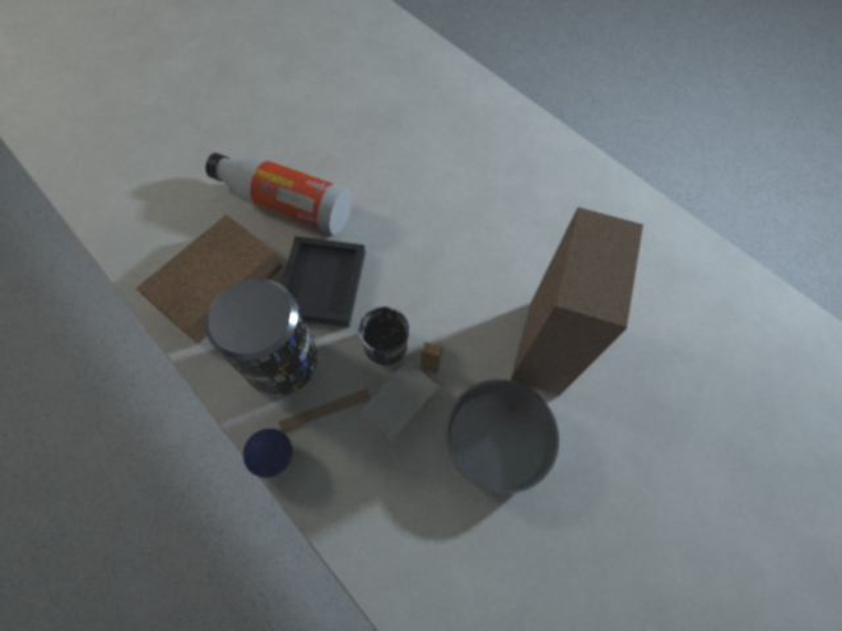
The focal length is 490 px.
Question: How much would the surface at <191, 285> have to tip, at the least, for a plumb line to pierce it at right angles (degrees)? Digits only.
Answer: 0

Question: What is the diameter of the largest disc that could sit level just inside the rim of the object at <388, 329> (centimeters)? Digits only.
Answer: 4.4

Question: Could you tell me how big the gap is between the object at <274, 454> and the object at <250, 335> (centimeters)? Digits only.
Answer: 3.5

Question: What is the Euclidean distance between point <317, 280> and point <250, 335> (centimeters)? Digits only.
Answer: 15.2

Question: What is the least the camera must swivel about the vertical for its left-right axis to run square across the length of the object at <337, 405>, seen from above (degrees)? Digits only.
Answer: 66

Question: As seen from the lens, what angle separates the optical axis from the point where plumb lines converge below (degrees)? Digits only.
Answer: 25

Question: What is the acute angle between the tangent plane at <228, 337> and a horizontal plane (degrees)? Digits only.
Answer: 0

